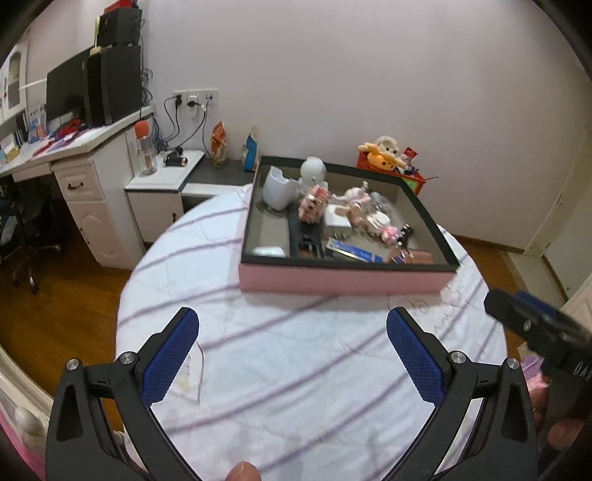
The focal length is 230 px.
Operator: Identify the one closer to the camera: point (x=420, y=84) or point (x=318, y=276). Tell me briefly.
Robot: Pretty sure it's point (x=318, y=276).
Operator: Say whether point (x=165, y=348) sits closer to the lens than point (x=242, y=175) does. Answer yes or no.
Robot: Yes.
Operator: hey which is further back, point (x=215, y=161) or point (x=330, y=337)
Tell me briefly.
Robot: The more distant is point (x=215, y=161).
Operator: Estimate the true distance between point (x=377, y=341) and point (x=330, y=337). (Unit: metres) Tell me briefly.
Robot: Looks like 0.055 metres.
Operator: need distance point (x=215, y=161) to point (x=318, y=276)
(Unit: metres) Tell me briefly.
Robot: I get 1.030 metres.
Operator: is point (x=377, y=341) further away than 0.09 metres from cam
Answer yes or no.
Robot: Yes.
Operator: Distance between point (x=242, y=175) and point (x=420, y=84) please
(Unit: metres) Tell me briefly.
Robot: Estimated: 1.059 metres.
